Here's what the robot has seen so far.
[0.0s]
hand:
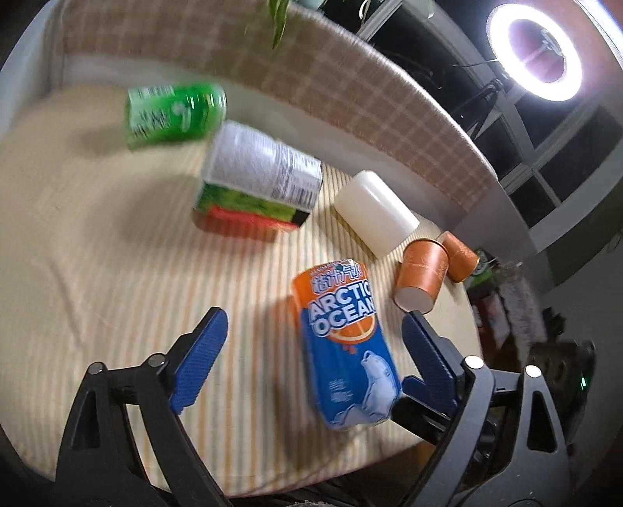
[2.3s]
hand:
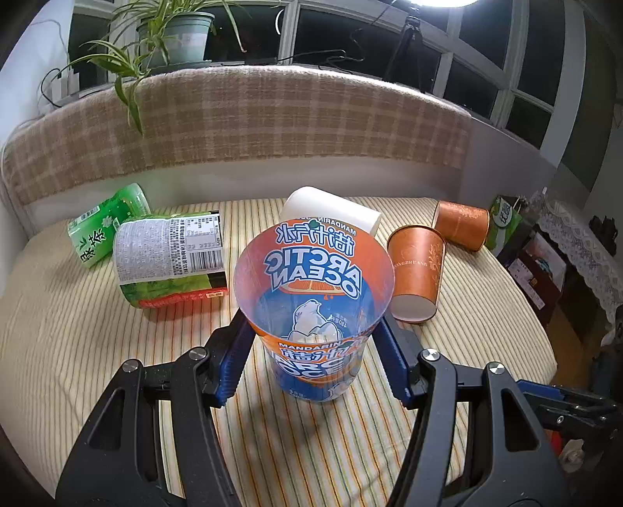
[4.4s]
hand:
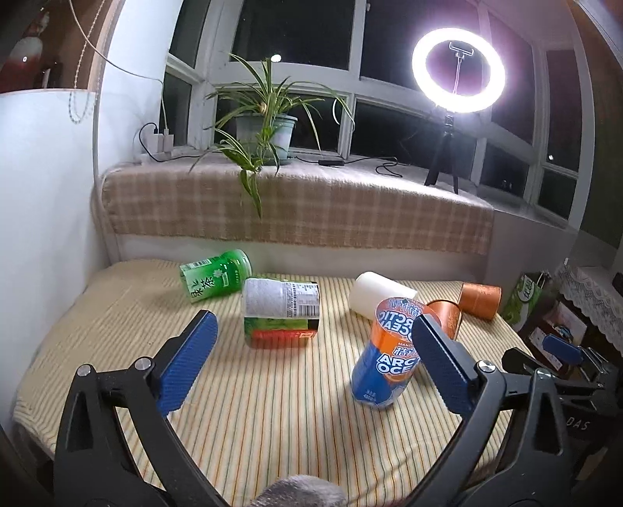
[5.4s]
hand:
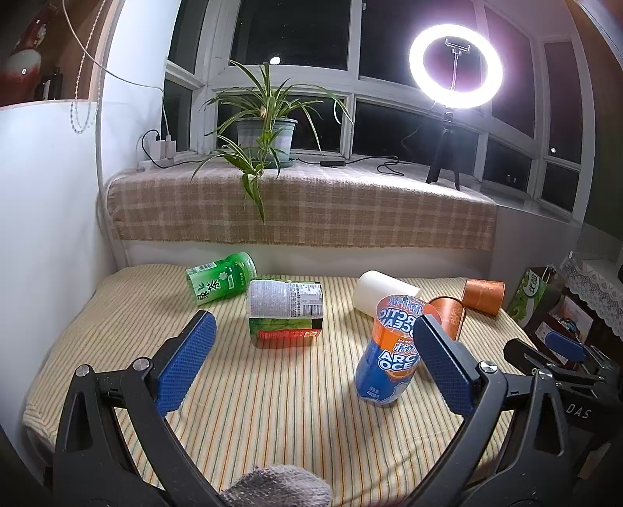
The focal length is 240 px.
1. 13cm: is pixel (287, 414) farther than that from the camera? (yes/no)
Yes.
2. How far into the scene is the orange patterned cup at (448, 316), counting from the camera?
29.4cm.
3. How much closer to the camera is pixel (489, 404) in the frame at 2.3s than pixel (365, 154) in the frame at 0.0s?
34.3cm.
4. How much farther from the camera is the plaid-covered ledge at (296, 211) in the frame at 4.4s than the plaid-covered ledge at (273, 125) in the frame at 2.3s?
14.1cm.
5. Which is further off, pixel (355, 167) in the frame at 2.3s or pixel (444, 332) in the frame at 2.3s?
Pixel (355, 167) in the frame at 2.3s.
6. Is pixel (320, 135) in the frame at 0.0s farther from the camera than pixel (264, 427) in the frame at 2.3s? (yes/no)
Yes.
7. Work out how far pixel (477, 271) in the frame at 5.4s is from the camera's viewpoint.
55.8cm.
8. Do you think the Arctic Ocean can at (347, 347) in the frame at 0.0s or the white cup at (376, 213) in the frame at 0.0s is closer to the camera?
The Arctic Ocean can.
